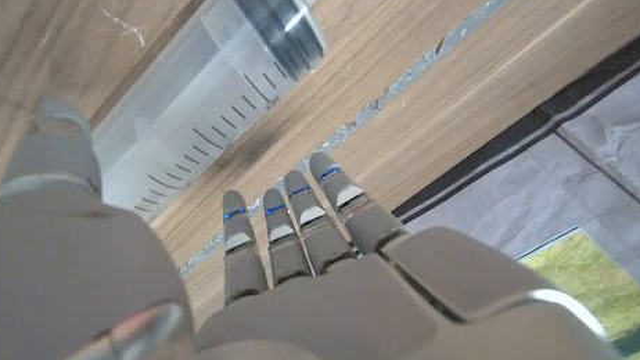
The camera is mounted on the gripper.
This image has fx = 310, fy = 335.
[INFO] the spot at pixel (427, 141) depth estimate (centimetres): 38
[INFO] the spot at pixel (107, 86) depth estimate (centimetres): 14
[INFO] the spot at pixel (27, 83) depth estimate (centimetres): 12
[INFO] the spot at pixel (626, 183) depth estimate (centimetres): 40
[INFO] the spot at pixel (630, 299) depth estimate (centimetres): 36
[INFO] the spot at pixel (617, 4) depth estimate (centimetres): 36
